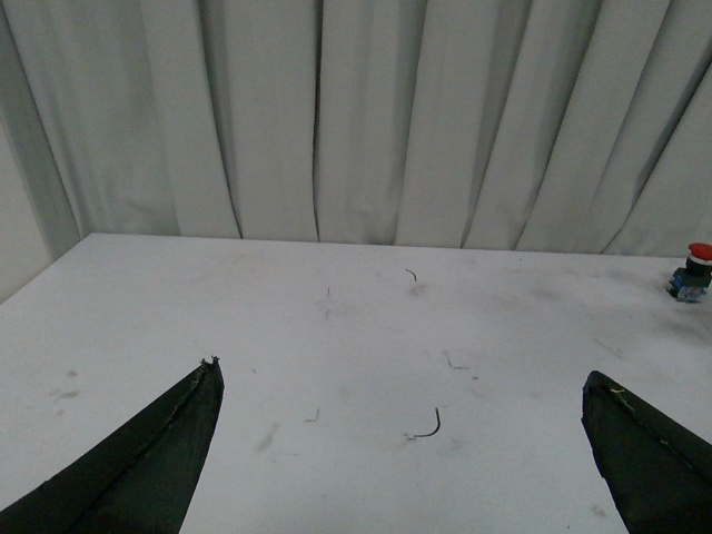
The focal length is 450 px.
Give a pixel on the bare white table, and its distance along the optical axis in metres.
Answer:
(333,335), 0.515 metres

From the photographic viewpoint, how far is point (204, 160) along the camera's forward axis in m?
0.608

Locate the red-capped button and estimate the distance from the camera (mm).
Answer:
(692, 274), 588 mm

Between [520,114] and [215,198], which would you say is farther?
[215,198]

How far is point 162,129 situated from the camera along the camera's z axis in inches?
22.86

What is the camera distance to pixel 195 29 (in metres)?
0.510

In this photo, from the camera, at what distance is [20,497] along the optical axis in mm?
334

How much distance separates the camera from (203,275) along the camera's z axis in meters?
0.613

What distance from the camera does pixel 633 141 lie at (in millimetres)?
585

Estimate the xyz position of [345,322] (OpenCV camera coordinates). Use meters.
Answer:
(-0.014, 0.059, 0.537)

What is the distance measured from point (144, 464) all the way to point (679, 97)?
0.700 m

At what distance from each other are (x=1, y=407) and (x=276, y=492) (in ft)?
0.904

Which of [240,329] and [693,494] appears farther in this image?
[240,329]

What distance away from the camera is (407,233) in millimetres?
686

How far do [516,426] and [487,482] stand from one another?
0.071 meters

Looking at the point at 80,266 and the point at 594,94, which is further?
the point at 80,266

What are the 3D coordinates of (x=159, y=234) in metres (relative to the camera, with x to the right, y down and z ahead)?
(-0.317, -0.062, 0.709)

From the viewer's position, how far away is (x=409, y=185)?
626 mm

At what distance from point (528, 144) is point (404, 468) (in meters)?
0.450
